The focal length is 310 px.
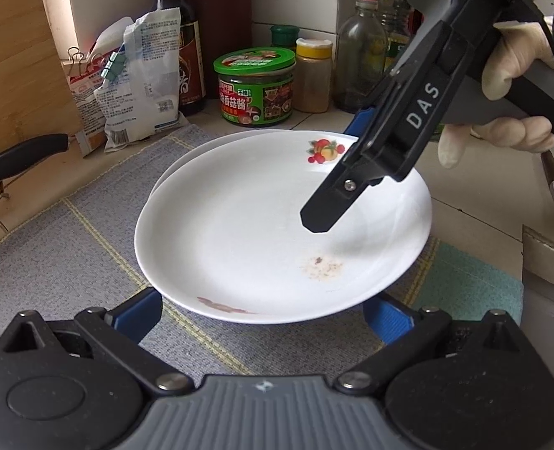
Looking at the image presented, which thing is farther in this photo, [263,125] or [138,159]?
[263,125]

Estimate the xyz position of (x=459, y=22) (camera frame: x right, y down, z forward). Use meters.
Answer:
(0.083, -0.089, 0.099)

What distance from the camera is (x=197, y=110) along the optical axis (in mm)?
396

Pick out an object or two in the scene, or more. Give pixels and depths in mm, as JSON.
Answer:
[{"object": "grey checked mat", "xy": [59, 253], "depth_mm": 224}, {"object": "top plate", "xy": [280, 228], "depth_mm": 186}]

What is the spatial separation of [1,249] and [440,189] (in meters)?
0.458

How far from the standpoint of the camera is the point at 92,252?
0.227 meters

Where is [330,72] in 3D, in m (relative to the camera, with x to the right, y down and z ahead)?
(0.072, -0.200, 0.371)

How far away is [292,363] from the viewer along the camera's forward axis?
0.174 meters

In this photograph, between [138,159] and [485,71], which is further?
[138,159]

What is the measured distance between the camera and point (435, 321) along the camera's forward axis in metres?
0.086

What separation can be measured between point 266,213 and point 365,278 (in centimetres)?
7.7

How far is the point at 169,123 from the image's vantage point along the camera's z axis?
1.142 feet

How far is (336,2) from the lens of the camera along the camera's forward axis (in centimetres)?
33.3

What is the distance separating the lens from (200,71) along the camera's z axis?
368mm

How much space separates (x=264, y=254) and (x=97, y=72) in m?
0.334

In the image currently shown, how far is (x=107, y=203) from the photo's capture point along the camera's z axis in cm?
26.8

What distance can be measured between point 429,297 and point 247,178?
158 millimetres

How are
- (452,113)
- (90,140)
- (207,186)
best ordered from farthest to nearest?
(90,140), (207,186), (452,113)
